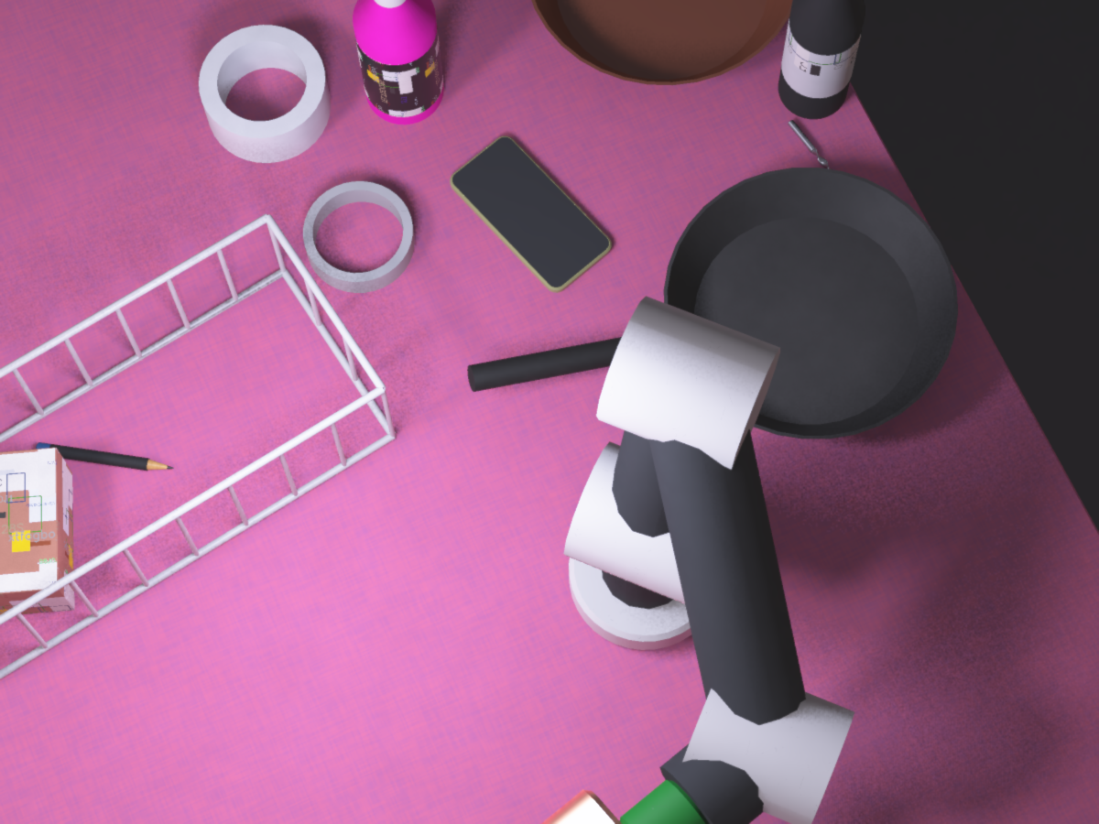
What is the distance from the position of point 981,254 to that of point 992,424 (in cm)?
92.6

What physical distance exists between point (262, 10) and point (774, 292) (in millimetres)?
516

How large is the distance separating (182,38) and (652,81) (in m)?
0.416

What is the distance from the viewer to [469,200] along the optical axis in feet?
6.598

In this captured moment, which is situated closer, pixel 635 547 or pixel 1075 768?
pixel 635 547

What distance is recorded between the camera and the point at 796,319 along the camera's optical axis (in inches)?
77.78

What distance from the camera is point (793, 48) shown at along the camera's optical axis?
1.952m

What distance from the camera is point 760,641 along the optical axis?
165.3 centimetres

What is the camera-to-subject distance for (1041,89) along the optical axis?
2911 mm

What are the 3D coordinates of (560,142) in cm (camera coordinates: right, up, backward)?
(1.0, 23.1, -203.7)

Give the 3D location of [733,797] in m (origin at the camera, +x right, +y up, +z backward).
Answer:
(0.129, -0.270, -1.665)

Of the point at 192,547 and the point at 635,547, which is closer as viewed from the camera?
the point at 635,547

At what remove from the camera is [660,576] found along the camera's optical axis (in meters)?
1.730

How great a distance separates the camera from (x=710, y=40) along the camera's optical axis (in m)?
2.064

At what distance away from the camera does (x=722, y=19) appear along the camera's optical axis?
207.1 centimetres

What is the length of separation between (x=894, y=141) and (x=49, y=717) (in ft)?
4.662

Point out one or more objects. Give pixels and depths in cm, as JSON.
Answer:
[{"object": "phone", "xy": [530, 213], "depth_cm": 200.6}]
